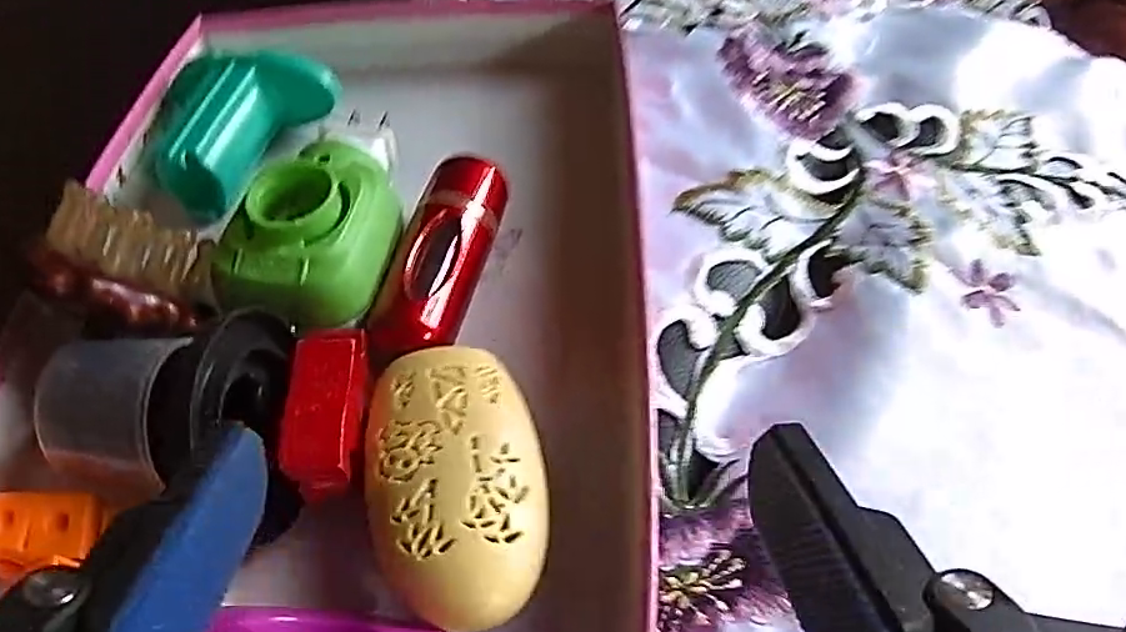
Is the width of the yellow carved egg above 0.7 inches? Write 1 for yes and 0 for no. 1
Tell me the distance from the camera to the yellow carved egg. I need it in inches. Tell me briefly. Maybe 6.2 inches.
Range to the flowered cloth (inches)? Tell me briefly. Depth: 8.4 inches.
